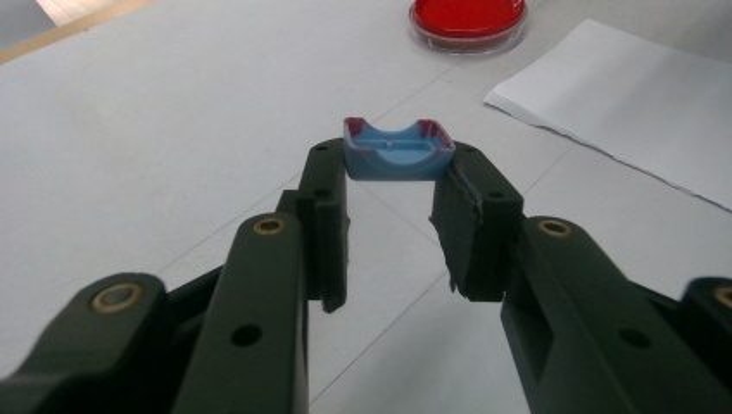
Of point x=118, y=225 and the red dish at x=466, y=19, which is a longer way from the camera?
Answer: The red dish at x=466, y=19.
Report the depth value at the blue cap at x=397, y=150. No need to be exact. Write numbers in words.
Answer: Eight centimetres.
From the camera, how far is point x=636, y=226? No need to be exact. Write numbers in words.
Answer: Sixteen centimetres.
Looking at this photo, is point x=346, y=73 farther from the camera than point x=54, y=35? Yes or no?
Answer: No.
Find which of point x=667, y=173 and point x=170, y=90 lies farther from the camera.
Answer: Point x=170, y=90.
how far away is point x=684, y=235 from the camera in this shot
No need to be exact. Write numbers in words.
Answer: Sixteen centimetres.
